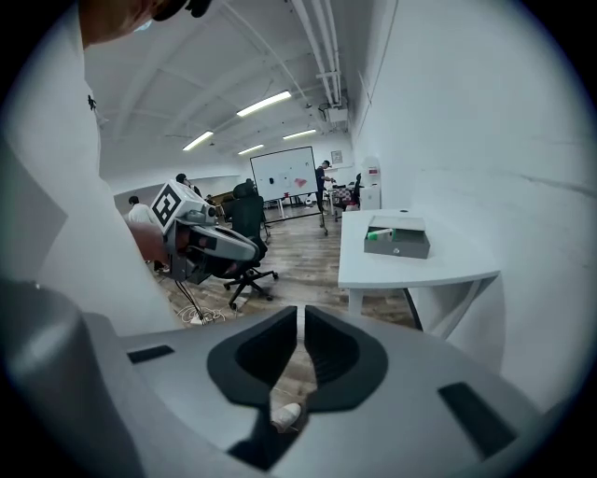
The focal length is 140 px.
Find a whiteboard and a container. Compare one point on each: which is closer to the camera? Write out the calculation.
Whiteboard: pixel (289, 177), depth ≈ 257.0 cm
Container: pixel (396, 237), depth ≈ 50.4 cm
Compare the depths: 50.4 < 257.0
Closer to the camera: container
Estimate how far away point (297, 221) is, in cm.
399.3
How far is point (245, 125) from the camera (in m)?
3.76
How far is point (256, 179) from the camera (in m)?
2.54
